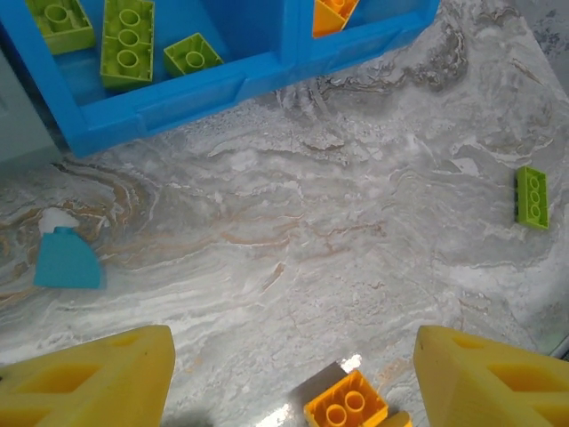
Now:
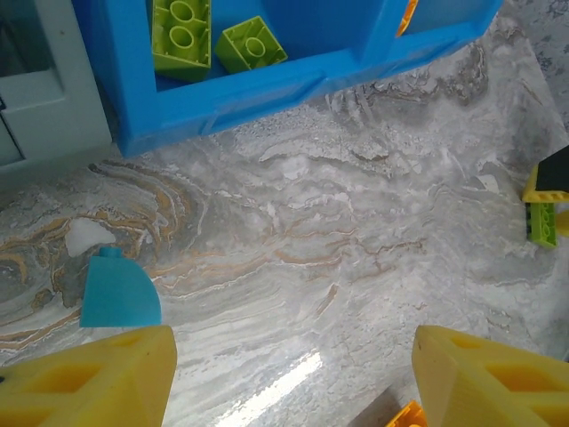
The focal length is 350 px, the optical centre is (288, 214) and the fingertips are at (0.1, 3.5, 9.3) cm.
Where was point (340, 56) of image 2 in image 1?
[263, 58]
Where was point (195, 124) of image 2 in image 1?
[130, 128]
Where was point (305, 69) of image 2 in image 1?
[226, 73]
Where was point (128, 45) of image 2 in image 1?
[42, 72]
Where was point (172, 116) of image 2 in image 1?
[98, 121]
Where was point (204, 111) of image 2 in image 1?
[127, 116]
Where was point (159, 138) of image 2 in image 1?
[97, 140]
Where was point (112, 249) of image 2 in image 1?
[63, 228]
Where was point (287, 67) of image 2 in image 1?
[208, 72]
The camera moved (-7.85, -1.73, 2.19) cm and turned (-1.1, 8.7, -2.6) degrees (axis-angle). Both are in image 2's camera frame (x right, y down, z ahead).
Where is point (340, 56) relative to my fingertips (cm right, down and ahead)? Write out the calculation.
In image 1: (263, 58)
Lens distortion: small
Corrected for the turn = (263, 58) rotated by (1.1, -8.7, 2.6) degrees = (216, 44)
Parallax in x = 216 − 340 = -124 px
Pixels from centre = 216 − 288 = -72 px
Depth = (focal length × move right − pixels from centre × move ahead) ÷ parallax = (350 × (-7.85) − (-72) × 2.19) ÷ (-124) = (-2747.5 − (-157.68)) ÷ (-124) = -2589.82 ÷ (-124) = 20.9 cm
Right of the camera = (x − centre x) × depth ÷ focal length = (340 − 288) × 20.9 ÷ 350 = 3.1 cm
Down from the camera = (y − centre y) × depth ÷ focal length = (56 − 214) × 20.9 ÷ 350 = -9.4 cm
Offset = (right, down, depth) − fingertips = (3.1, -9.4, 20.9) − (0.1, 3.5, 9.3) = (3.0, -12.9, 11.6) cm
Between the fingers? no
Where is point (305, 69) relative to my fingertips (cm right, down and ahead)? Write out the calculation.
In image 1: (226, 73)
Lens distortion: small
Corrected for the turn = (226, 73) rotated by (1.1, -8.7, 2.6) degrees = (176, 55)
Parallax in x = 176 − 305 = -129 px
Pixels from centre = 176 − 288 = -112 px
Depth = (focal length × move right − pixels from centre × move ahead) ÷ parallax = (350 × (-7.85) − (-112) × 2.19) ÷ (-129) = (-2747.5 − (-245.28)) ÷ (-129) = -2502.22 ÷ (-129) = 19.4 cm
Right of the camera = (x − centre x) × depth ÷ focal length = (305 − 288) × 19.4 ÷ 350 = 0.9 cm
Down from the camera = (y − centre y) × depth ÷ focal length = (69 − 214) × 19.4 ÷ 350 = -8.0 cm
Offset = (right, down, depth) − fingertips = (0.9, -8.0, 19.4) − (0.1, 3.5, 9.3) = (0.8, -11.5, 10.1) cm
Between the fingers? no
